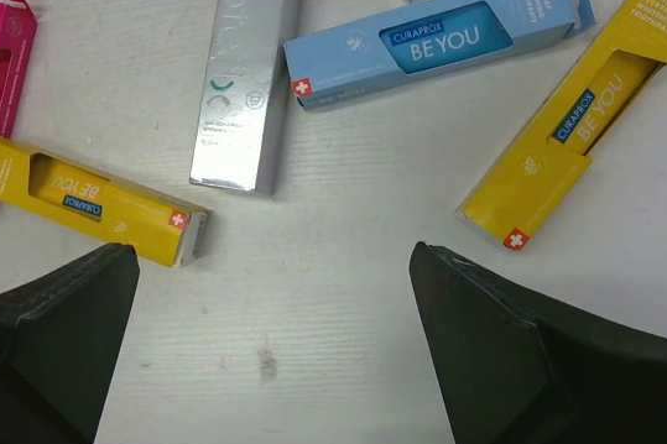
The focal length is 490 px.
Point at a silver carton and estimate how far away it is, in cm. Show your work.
Pixel: (245, 87)
Edges: (210, 47), (284, 58)
Apparent size = sqrt((284 - 210)^2 + (58 - 47)^2) = 75 px
Physical size: about 4.5 cm
Depth = focal length * physical size / apparent size = 490 * 4.5 / 75 = 29.4 cm
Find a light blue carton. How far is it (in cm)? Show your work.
Pixel: (520, 12)
Edges: (428, 0), (448, 71)
Apparent size = sqrt((448 - 428)^2 + (71 - 0)^2) = 74 px
Physical size: about 4.3 cm
Depth = focal length * physical size / apparent size = 490 * 4.3 / 74 = 28.5 cm
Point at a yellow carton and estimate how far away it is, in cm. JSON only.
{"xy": [545, 160], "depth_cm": 25.2}
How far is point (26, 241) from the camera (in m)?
0.361
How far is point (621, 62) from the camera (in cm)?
25.7
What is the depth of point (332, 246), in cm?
30.9
